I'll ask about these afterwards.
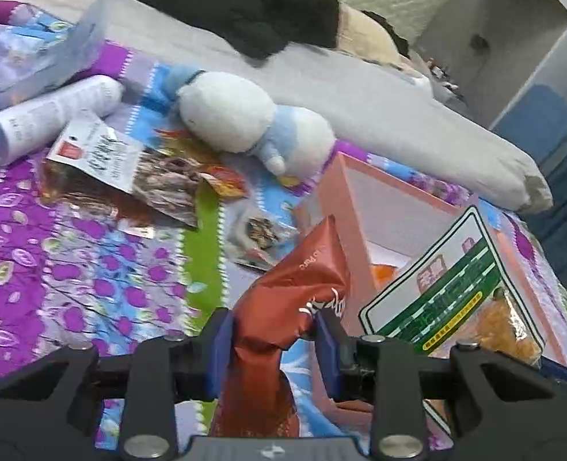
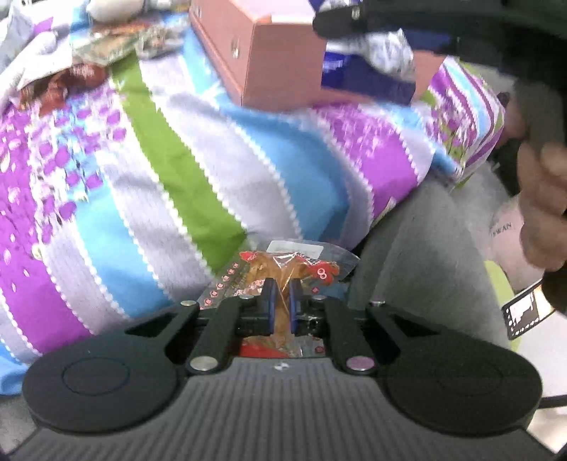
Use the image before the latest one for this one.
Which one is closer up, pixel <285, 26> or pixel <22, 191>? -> Pixel <22, 191>.
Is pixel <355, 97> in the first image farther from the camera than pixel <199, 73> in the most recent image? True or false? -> True.
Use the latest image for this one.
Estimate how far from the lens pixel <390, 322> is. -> 8.1 cm.
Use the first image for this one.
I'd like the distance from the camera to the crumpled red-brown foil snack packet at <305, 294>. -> 16.7 cm.
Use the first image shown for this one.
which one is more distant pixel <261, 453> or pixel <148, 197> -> Pixel <148, 197>.
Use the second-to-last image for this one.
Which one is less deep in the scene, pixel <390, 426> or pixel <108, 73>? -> Pixel <390, 426>.
